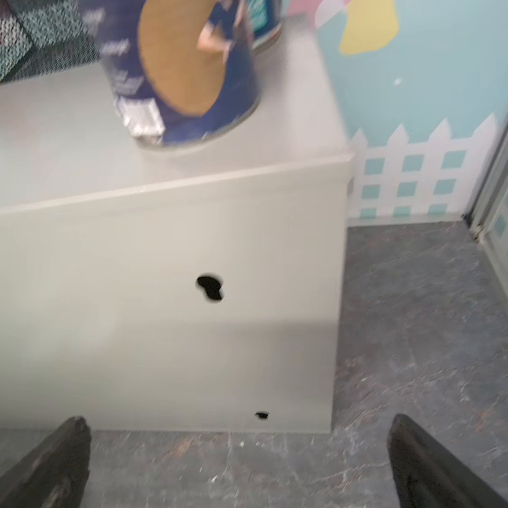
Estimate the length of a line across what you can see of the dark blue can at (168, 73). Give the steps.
Actual span ≈ 6.7 cm
Edge pixels: (106, 73), (256, 73)
Span in pixels = 256 - 106 = 150 px
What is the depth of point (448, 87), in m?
0.430
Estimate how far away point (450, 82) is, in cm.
42.5
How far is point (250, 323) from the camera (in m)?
0.200
